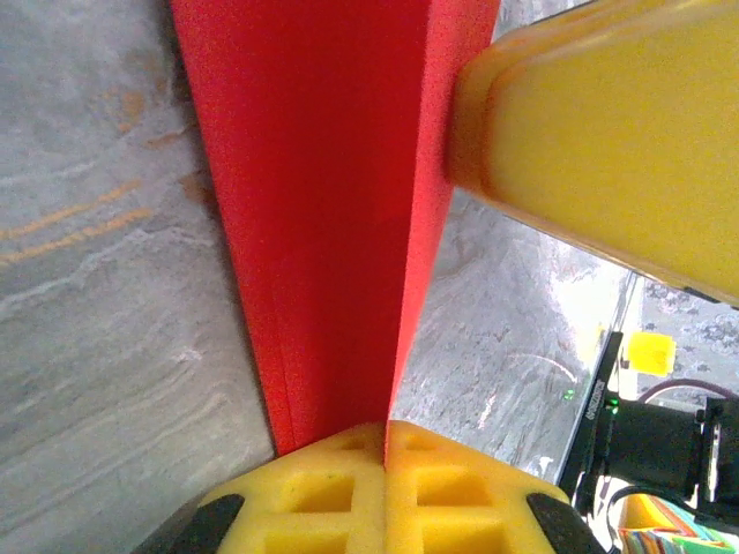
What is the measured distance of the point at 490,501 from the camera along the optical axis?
0.210 ft

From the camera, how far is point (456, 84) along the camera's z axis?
0.058 m

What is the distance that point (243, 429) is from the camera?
7.4 centimetres

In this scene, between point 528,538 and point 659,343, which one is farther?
point 659,343

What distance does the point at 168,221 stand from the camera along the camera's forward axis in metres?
0.060

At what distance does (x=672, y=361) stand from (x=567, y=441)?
26.2 centimetres

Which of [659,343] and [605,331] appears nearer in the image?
[605,331]

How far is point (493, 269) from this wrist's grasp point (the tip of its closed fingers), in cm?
8.4

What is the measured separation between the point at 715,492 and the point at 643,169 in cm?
34.2

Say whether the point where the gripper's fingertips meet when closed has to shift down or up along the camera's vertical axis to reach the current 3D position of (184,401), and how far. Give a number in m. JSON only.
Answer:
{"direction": "up", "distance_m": 0.017}

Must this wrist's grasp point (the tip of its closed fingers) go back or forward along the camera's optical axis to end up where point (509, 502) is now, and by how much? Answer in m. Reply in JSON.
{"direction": "back", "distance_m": 0.032}

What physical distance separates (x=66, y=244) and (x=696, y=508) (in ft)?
1.249

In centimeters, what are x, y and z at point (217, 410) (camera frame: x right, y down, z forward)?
(-2.4, 2.0, 6.9)

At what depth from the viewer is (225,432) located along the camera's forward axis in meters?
0.071

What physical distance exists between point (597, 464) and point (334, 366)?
32.8 centimetres

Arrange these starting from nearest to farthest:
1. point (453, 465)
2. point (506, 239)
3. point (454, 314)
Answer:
1. point (453, 465)
2. point (454, 314)
3. point (506, 239)

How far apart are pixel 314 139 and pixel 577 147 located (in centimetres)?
3.3

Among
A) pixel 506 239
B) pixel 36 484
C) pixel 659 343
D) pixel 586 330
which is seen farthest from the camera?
pixel 659 343

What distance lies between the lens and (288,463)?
0.239ft

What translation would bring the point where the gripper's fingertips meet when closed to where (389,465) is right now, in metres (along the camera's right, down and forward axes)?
(0.001, -0.005, -0.021)

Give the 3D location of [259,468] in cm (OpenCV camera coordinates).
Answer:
(-1.8, 3.0, 7.2)

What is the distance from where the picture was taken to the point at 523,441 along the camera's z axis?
0.689 ft

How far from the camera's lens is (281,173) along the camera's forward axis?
0.063 meters

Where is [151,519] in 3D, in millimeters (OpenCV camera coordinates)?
(-31, 34, 62)

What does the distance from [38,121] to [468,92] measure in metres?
0.048

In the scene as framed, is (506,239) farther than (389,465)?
Yes

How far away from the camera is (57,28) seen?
0.048 meters
